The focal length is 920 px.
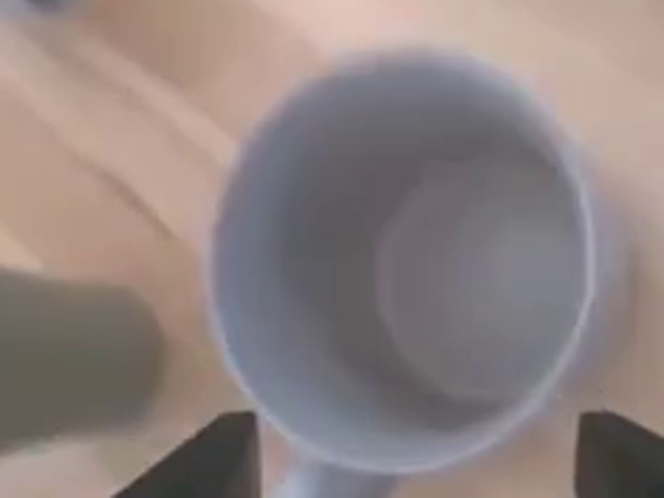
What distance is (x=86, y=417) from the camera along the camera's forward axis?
33.6cm

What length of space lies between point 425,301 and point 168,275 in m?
0.111

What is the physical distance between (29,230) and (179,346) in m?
0.096

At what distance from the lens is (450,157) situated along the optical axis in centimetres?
31.1

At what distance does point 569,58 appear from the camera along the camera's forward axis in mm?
303

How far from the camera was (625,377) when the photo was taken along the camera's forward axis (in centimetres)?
28.5

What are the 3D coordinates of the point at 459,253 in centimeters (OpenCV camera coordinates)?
(4.3, 0.2, 31.3)

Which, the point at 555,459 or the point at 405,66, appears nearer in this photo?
the point at 405,66

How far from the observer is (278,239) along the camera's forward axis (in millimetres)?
272

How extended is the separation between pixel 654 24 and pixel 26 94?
265 mm

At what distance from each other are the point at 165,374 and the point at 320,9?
0.500 feet

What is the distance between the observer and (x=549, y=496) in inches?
11.47

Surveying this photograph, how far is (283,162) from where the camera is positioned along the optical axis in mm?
265

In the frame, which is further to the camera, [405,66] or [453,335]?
[453,335]

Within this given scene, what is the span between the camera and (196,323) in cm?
35.9

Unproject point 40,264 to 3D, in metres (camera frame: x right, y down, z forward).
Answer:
(-0.127, 0.007, 0.400)

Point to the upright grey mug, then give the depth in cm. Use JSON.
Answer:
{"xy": [405, 270], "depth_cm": 32.0}

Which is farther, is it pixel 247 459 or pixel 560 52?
pixel 560 52
